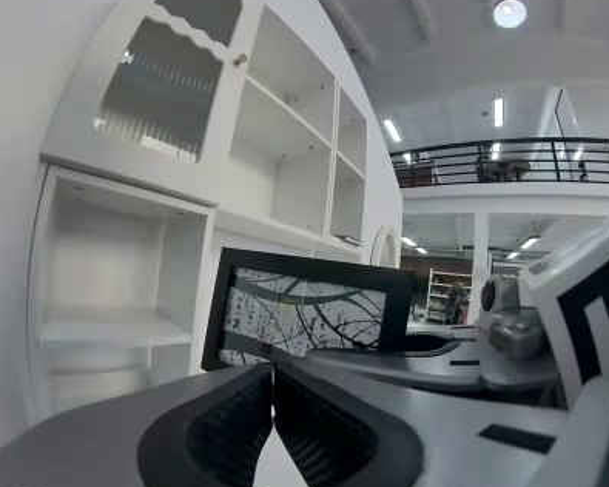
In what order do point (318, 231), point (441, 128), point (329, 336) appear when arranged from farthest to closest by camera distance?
point (441, 128) > point (318, 231) > point (329, 336)

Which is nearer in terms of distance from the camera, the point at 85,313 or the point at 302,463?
the point at 302,463

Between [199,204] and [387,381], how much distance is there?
0.395m

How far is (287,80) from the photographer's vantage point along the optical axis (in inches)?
32.10

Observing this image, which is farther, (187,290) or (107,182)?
(187,290)

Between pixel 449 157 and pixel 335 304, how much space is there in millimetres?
5222

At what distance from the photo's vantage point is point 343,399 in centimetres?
7.3

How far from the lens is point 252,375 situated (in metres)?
0.090

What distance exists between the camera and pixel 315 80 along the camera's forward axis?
80.5 cm

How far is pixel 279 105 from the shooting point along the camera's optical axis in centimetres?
55.6

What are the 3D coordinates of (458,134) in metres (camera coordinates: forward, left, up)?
(4.276, -3.263, 2.252)

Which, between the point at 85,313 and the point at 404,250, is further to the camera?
the point at 404,250

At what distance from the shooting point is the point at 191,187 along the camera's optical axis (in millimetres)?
361

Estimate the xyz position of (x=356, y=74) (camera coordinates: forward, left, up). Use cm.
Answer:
(159.7, -43.9, 131.2)

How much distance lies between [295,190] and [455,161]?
15.658ft

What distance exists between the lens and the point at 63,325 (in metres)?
0.247

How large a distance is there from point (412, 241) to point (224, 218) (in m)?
6.397

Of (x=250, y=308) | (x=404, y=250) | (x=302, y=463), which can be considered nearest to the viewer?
(x=302, y=463)

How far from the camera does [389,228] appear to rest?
1.924 m

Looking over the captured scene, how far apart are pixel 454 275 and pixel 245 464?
706.1 cm

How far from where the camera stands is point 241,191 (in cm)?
76.5

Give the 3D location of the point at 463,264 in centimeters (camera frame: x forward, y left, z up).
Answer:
(586.2, -435.9, -54.3)

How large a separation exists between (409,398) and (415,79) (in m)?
5.600
